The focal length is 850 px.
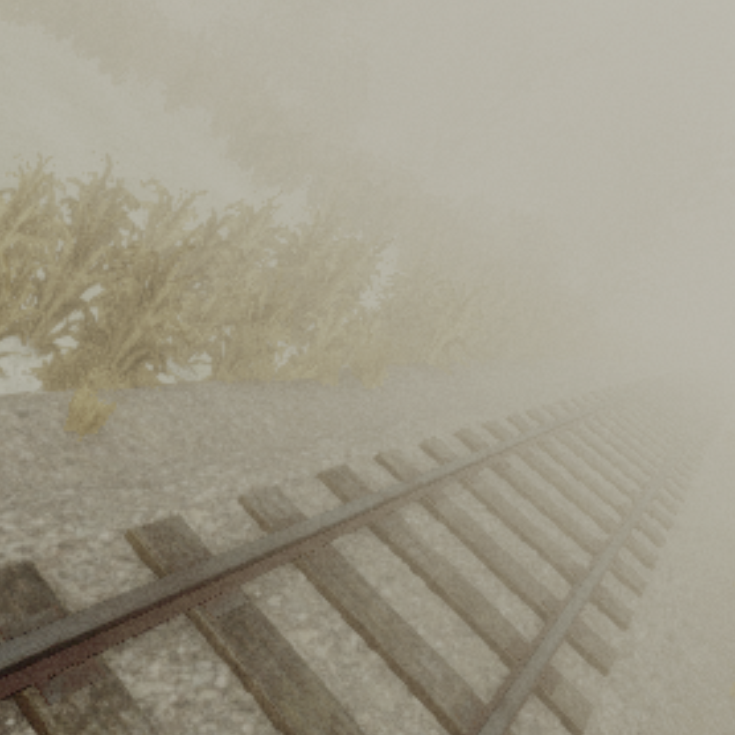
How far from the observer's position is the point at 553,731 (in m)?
6.31

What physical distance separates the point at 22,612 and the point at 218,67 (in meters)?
22.9

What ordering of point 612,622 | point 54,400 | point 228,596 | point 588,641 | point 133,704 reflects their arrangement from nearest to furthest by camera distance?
point 133,704
point 228,596
point 54,400
point 588,641
point 612,622

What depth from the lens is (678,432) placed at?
22394 mm

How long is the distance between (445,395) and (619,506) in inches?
105

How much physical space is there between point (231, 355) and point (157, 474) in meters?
3.27

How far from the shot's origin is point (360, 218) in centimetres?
2196

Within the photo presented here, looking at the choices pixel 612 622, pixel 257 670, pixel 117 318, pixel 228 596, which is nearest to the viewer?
pixel 257 670

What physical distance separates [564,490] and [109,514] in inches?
293

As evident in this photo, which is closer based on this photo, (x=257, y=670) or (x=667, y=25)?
(x=257, y=670)

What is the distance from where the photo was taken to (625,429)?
18075 mm

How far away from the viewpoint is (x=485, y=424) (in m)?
11.6

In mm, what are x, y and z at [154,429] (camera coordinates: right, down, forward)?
(-1607, 430, 6326)

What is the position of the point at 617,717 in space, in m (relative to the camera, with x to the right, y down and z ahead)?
(1.79, 2.50, 7.11)

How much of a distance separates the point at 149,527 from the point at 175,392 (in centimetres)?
223

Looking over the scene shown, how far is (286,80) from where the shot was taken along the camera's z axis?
33933 millimetres

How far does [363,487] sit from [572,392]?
11.6 m

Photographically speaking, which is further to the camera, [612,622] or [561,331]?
[561,331]

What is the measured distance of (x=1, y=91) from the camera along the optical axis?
47.1ft

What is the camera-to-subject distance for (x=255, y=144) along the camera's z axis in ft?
67.3

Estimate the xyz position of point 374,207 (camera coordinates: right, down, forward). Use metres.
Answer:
(0.12, -4.30, 22.05)

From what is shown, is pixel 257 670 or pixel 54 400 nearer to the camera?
pixel 257 670

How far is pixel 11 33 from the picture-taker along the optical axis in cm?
1844
